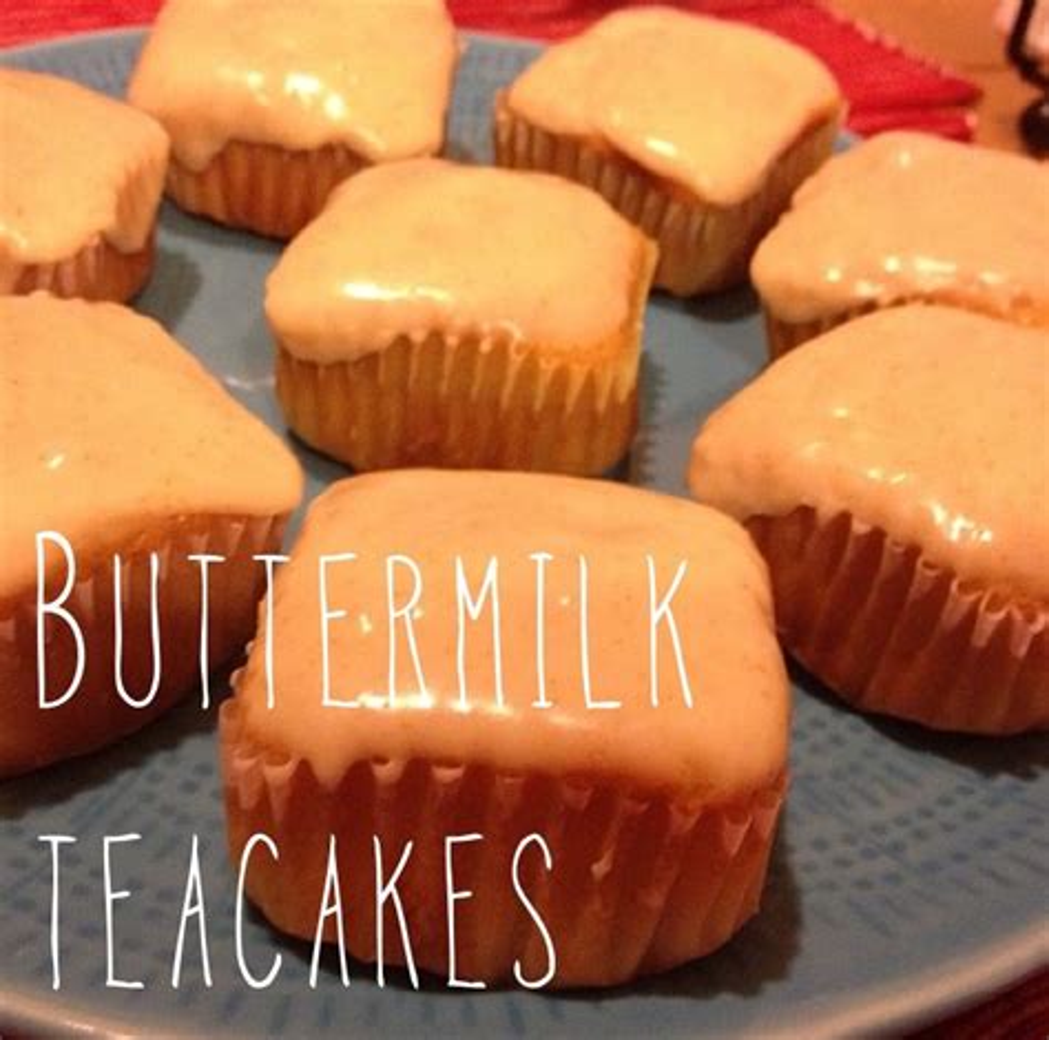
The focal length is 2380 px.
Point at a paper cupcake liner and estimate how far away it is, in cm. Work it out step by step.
Pixel: (583, 897)
Endpoints: (229, 830), (760, 892)
Span in pixels = sqrt((760 - 229)^2 + (892 - 830)^2) = 535 px
Actual span ≈ 5.8 cm
Depth = focal length * actual span / span in pixels = 2380 * 5.8 / 535 = 25.8 cm
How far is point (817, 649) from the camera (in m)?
0.31
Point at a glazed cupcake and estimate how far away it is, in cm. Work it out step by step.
Pixel: (514, 729)
Endpoints: (226, 706), (784, 746)
Span in pixels = sqrt((784 - 226)^2 + (746 - 706)^2) = 559 px
Actual span ≈ 6.1 cm
Depth = focal length * actual span / span in pixels = 2380 * 6.1 / 559 = 26.0 cm
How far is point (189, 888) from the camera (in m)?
0.27
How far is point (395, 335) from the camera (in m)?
0.32
